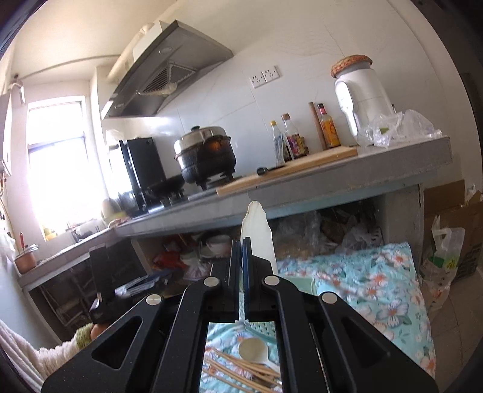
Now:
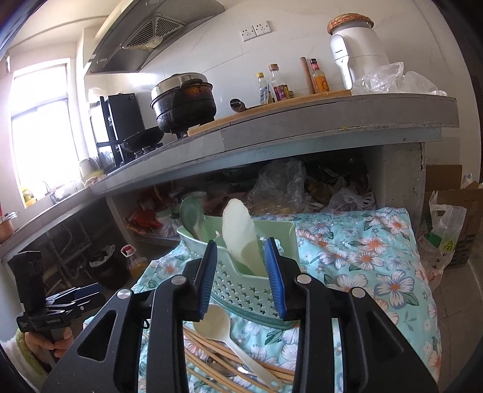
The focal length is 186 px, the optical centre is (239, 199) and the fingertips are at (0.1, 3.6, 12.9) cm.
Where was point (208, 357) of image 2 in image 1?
[252, 375]
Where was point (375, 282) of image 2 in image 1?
[377, 310]
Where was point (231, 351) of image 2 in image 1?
[271, 368]
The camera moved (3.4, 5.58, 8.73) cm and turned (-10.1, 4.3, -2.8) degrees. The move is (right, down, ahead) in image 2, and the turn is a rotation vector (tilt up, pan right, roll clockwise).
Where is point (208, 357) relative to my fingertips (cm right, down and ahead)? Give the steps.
Same point in image 1: (252, 375)
Lens distortion: too large to triangulate
Depth by eye ≈ 18.9 cm
Right of the camera ≈ -4.3 cm
Down from the camera ≈ 22.1 cm
Offset = (right, down, depth) - fingertips = (-4.3, 22.1, 18.9) - (0.1, 3.6, 12.9) = (-4.4, 18.5, 6.0) cm
Between the fingers? no
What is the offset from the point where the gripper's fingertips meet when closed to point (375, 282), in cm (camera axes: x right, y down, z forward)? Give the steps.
Same point in image 1: (377, 310)
Lens distortion: too large to triangulate
Depth by eye ≈ 19.7 cm
Right of the camera ≈ 19.9 cm
Down from the camera ≈ 12.0 cm
Offset = (right, down, depth) - fingertips = (19.9, 12.0, 19.7) - (0.1, 3.6, 12.9) = (19.8, 8.4, 6.8) cm
Between the fingers? no
